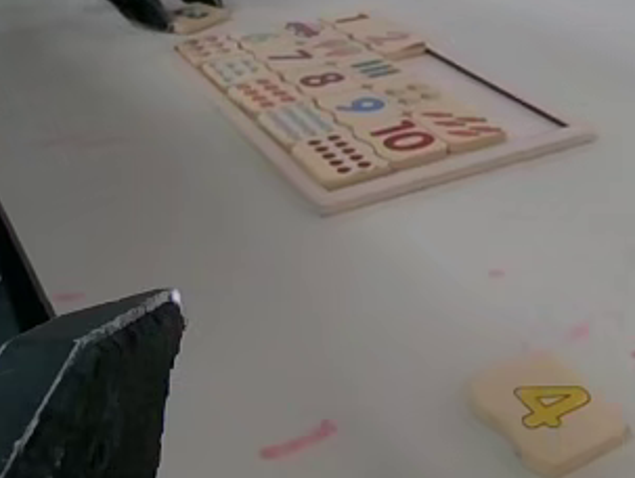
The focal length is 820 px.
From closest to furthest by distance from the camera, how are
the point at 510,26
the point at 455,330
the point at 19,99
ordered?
the point at 455,330, the point at 19,99, the point at 510,26

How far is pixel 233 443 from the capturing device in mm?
201

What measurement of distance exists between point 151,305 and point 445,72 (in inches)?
12.89

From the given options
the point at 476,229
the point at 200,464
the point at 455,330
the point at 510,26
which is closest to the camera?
the point at 200,464

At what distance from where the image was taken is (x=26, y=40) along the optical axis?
1.535 feet

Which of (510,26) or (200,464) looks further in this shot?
(510,26)

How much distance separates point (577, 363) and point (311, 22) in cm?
30.3

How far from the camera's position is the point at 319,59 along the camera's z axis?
416 millimetres

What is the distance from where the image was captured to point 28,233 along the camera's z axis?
11.57 inches

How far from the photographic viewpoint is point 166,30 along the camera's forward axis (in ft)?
1.552

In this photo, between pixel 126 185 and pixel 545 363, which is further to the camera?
pixel 126 185

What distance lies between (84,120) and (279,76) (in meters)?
0.093

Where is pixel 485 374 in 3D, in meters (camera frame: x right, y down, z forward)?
(0.045, 0.036, 0.215)

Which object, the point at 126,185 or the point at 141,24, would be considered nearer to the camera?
the point at 126,185

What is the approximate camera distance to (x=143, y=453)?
90 millimetres

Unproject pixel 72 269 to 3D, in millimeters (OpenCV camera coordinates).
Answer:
(-79, 10, 272)

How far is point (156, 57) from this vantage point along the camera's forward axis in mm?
439

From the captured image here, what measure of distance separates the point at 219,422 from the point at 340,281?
0.224 feet

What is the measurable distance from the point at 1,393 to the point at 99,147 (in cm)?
29.0

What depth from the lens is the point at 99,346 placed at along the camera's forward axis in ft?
0.259

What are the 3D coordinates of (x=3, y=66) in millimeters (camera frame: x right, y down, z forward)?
(-162, -89, 438)

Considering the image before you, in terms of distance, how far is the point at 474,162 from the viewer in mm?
315

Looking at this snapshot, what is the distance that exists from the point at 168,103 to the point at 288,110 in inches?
2.35
